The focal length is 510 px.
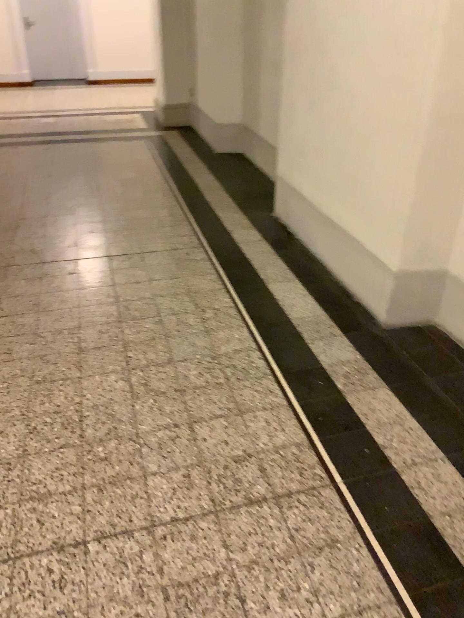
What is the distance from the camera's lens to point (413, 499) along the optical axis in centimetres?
168

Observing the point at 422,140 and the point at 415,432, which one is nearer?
the point at 415,432

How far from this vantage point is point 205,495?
169cm

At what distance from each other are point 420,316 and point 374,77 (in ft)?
3.82

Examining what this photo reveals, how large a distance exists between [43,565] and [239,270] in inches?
77.0

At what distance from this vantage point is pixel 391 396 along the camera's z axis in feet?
6.96

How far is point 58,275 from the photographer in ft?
9.84

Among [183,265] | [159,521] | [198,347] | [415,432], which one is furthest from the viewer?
[183,265]

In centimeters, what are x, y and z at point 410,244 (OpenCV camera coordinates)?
(83, -27, 237)

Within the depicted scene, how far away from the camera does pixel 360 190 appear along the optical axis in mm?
2709

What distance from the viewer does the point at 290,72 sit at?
3.38 metres

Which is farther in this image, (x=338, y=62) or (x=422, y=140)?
(x=338, y=62)

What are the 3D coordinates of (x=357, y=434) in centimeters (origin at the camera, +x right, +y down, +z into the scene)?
(47, 50, 193)

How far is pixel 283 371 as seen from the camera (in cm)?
225

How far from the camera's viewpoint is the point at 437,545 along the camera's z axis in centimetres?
154

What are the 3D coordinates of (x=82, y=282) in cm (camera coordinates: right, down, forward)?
(-85, -11, 293)

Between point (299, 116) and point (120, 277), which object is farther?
point (299, 116)

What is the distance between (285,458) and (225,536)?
37 centimetres

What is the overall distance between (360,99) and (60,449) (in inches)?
84.0

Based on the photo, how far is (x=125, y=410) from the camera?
6.64 ft

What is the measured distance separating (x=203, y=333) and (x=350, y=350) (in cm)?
70

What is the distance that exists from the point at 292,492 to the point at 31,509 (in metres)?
0.84

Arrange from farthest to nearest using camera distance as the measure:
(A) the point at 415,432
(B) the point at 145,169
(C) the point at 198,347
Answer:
(B) the point at 145,169 > (C) the point at 198,347 > (A) the point at 415,432
